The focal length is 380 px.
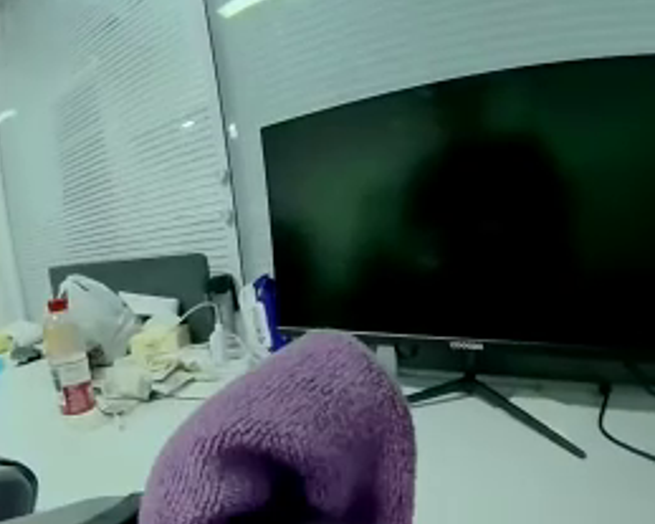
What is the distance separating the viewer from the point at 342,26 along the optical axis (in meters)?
0.739

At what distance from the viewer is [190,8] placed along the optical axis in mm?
838

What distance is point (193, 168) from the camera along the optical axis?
90.2 centimetres

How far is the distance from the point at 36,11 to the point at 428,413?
1842mm

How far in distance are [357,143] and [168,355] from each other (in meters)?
0.555

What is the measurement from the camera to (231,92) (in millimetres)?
847

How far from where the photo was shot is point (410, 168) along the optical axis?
0.567 m

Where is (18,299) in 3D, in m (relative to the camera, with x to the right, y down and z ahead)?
(-1.428, 0.160, 1.402)

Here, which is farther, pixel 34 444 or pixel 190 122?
pixel 190 122

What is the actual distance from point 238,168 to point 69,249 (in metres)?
0.795

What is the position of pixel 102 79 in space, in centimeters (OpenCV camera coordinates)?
(-65.0, -59.4, 99.9)

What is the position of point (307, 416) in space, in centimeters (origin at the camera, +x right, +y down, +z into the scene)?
(-0.3, 3.4, 8.3)

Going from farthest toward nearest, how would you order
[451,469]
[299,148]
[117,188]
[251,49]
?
[117,188], [251,49], [299,148], [451,469]

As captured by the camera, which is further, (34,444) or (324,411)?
(34,444)

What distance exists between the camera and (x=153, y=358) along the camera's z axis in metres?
0.715

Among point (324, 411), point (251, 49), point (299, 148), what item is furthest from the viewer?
point (251, 49)

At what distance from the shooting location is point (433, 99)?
54.4cm

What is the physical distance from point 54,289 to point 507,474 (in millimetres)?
1449

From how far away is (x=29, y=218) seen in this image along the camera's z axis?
1273mm

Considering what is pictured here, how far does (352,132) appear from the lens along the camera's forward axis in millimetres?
594

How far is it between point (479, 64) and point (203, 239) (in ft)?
2.248

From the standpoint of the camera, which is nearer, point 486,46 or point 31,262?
point 486,46

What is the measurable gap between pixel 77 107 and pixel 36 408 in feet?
3.302
